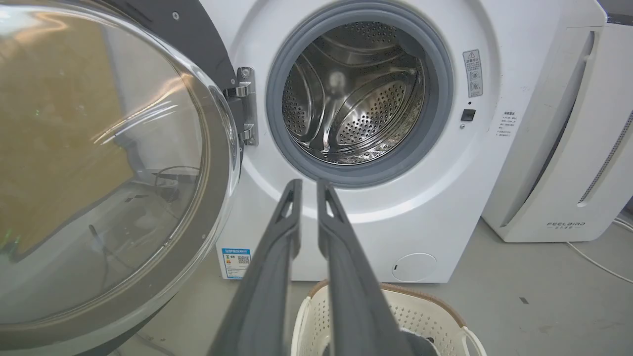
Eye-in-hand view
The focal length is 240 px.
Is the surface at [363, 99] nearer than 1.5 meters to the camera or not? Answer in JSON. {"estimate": true}
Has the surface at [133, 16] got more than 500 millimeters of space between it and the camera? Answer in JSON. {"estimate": false}
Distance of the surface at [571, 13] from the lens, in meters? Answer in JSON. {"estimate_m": 0.548}
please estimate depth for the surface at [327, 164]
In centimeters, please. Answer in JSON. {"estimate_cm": 52.6}
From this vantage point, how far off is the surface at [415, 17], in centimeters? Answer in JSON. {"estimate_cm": 36.4}
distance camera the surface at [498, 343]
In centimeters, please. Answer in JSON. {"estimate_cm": 52.5}
